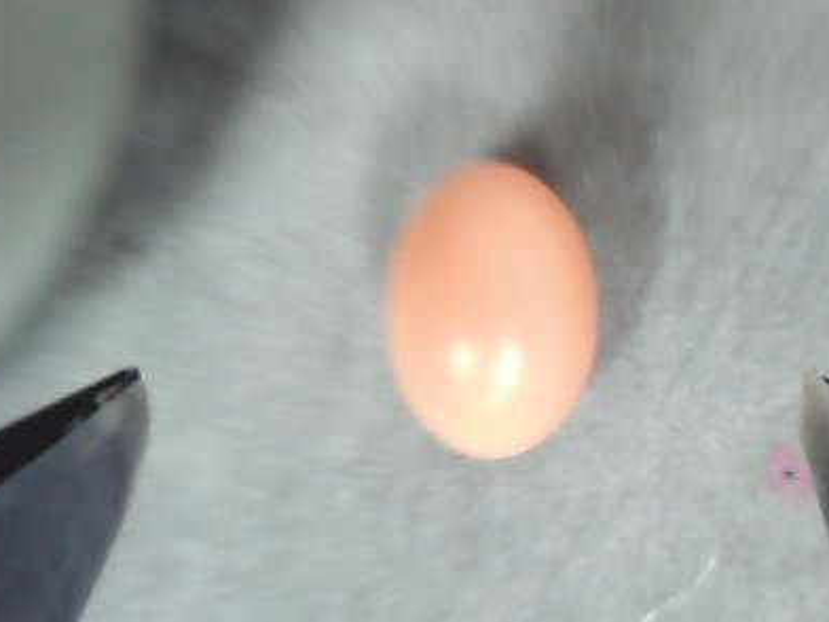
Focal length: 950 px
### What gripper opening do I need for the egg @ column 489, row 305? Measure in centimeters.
4.2cm, roughly.

